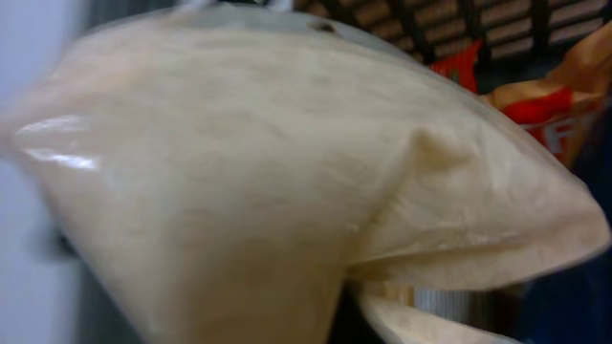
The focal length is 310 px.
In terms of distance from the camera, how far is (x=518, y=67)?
8.84 inches

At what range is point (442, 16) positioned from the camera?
7.43 inches

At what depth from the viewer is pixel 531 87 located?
205 mm

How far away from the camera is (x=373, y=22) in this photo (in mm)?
191

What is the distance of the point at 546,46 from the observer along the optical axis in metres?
0.208

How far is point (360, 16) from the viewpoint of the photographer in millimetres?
186

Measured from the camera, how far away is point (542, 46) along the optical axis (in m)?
0.209

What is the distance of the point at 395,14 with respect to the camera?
0.186 meters

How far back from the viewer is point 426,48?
211mm
